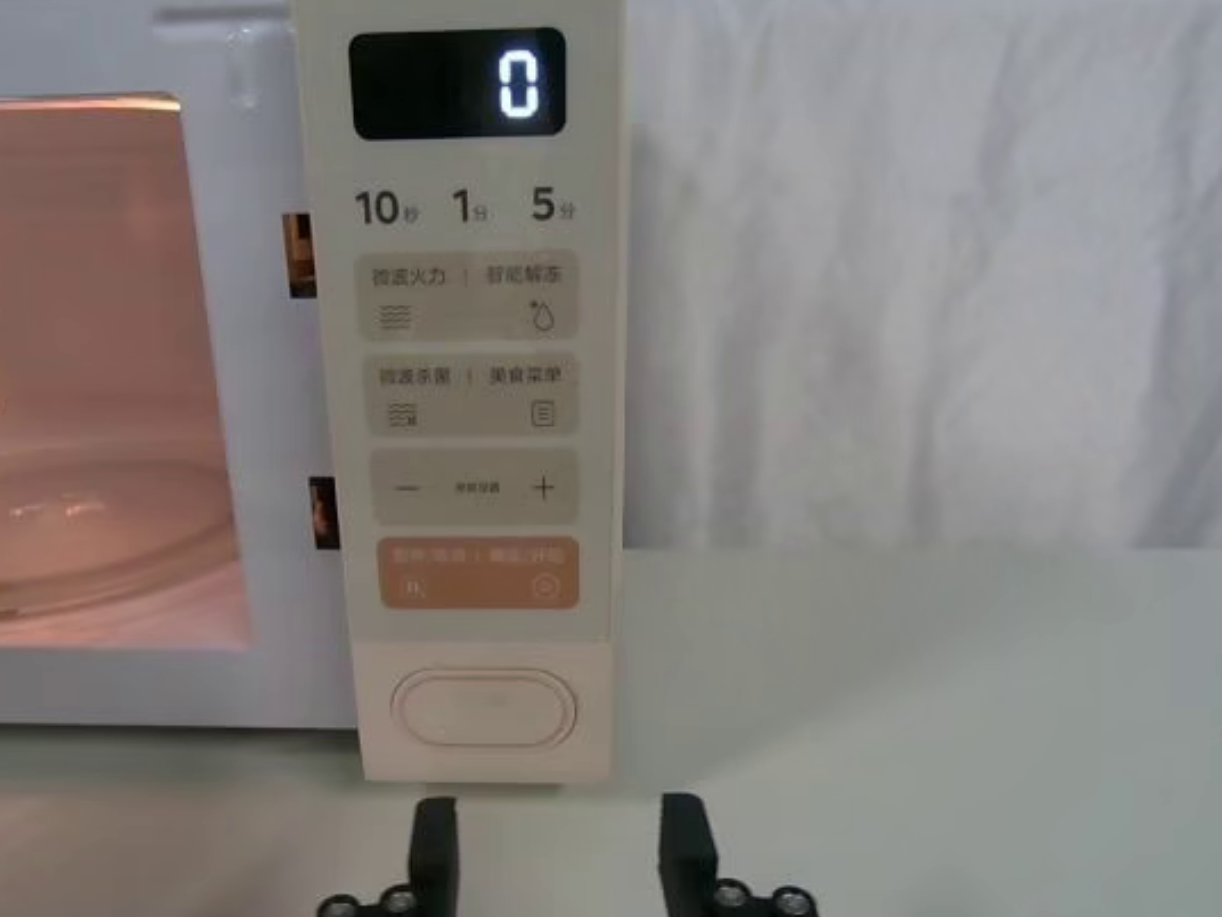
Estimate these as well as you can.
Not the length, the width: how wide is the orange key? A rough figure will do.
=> approx. 0.02 m
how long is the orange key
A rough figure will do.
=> approx. 0.06 m
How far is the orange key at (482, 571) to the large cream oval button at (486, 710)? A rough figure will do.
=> approx. 0.05 m
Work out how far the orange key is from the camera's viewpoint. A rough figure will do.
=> approx. 0.26 m
